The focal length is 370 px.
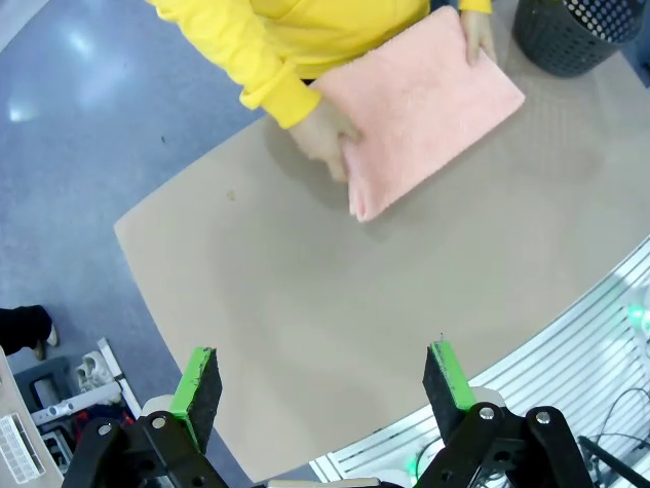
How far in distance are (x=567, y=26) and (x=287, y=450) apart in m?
0.899

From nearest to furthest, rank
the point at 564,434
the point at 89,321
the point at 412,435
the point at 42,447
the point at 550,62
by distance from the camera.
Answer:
the point at 564,434 < the point at 550,62 < the point at 412,435 < the point at 42,447 < the point at 89,321

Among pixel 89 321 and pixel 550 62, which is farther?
pixel 89 321

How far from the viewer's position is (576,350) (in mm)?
695

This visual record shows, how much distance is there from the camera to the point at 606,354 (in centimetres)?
68.2

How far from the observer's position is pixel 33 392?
1503 mm

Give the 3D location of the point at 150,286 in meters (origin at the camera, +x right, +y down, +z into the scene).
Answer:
(-0.342, 0.081, 0.674)

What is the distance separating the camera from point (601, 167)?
1.935 ft

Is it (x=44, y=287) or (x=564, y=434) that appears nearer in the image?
(x=564, y=434)

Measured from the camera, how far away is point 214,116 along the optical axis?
64.14 inches

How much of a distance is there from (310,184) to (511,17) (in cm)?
58.2

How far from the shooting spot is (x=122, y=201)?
1658mm

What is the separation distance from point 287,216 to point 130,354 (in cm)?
141.9

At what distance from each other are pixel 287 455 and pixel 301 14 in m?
0.760

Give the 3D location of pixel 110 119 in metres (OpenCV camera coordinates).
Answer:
(-1.160, -0.677, 1.712)

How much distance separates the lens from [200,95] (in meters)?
1.651

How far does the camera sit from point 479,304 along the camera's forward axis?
60.2 centimetres

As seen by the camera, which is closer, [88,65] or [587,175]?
[587,175]

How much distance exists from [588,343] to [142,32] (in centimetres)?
246.2

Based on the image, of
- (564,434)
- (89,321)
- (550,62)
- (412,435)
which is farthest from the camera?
(89,321)

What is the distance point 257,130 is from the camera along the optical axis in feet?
2.219

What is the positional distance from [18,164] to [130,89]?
977mm

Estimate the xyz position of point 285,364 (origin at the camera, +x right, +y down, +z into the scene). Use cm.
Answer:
(-6.9, 21.2, 63.3)
